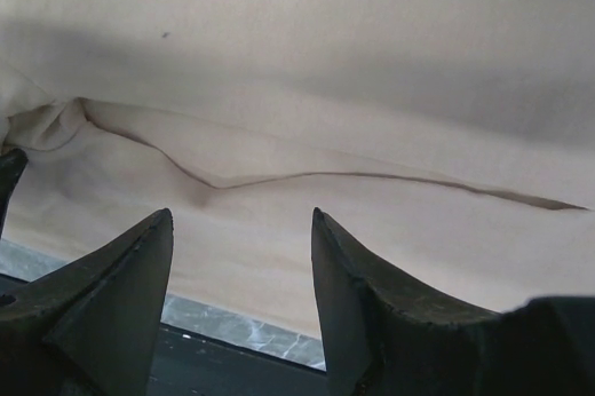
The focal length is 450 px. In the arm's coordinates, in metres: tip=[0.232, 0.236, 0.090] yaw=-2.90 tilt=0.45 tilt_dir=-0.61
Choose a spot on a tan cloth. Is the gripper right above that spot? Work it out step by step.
Tan cloth: at (238, 68)
Going straight down, the gripper lands at: (297, 125)
Error right in the picture ≈ -0.027 m
Error up in the picture ≈ 0.026 m
Picture right, in the arm's axes = (cos(yaw), sin(yaw)) = (cos(-2.90), sin(-2.90)) = (-0.971, -0.239)
Picture up, in the arm's axes = (-sin(yaw), cos(yaw)) = (0.239, -0.971)
Move = error right × picture right + error up × picture up = -0.027 × (-0.971, -0.239) + 0.026 × (0.239, -0.971) = (0.032, -0.019) m
New position = tip + move = (0.232, 0.236) + (0.032, -0.019) = (0.264, 0.217) m
Length of the move = √(0.032² + (-0.019)²) = 0.037 m
Lined up (within 0.02 m)? 0.037 ≥ 0.02, so no
